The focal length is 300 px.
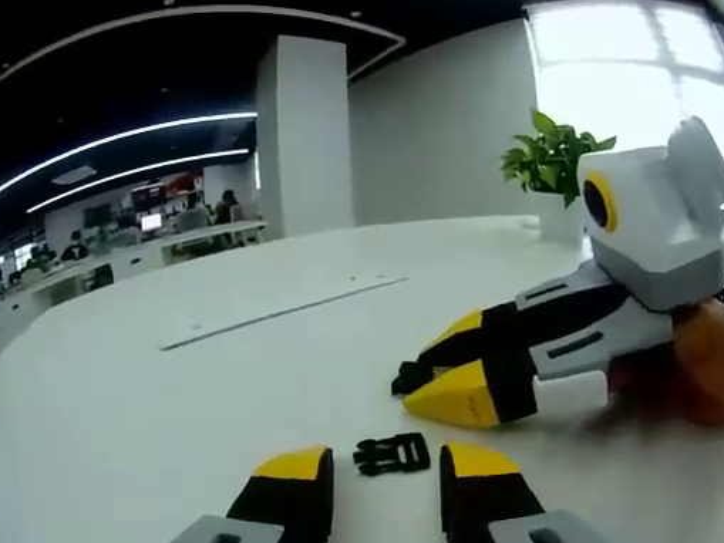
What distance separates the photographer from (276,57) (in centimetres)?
242.9

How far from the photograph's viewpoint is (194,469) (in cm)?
10.6

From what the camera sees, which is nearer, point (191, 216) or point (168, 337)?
point (168, 337)

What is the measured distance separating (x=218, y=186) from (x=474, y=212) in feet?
13.756

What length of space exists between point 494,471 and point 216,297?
0.383m

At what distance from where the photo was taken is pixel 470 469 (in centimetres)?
7.8

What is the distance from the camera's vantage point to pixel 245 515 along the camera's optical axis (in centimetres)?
5.4

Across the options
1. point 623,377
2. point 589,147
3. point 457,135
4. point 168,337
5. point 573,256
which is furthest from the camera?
point 457,135

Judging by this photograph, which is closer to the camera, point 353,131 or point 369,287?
point 369,287

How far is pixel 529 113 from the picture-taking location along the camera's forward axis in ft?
6.214

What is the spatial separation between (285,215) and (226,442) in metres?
2.845

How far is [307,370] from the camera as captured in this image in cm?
19.5

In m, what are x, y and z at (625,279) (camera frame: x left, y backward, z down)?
(-0.126, -0.105, -0.001)

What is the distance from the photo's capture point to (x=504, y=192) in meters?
2.254

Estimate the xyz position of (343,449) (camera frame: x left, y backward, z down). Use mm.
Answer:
(10, -123, 83)

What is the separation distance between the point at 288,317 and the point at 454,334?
0.177 metres

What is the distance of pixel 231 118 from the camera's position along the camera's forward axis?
13.900 ft

